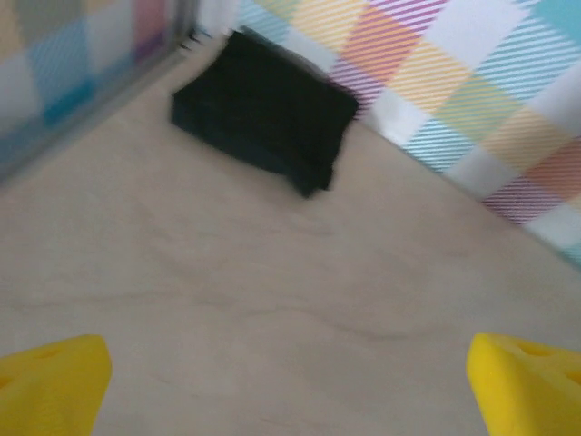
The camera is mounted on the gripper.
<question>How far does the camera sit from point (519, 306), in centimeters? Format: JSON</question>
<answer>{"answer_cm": 54}</answer>
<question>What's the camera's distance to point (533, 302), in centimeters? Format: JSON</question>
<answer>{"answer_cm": 55}</answer>
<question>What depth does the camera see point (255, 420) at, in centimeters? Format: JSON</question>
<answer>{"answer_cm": 34}</answer>
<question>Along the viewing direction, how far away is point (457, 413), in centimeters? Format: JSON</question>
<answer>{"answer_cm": 42}</answer>
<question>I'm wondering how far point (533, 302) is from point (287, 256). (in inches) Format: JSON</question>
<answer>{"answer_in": 16}</answer>
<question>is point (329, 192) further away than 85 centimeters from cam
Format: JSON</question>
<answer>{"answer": false}</answer>
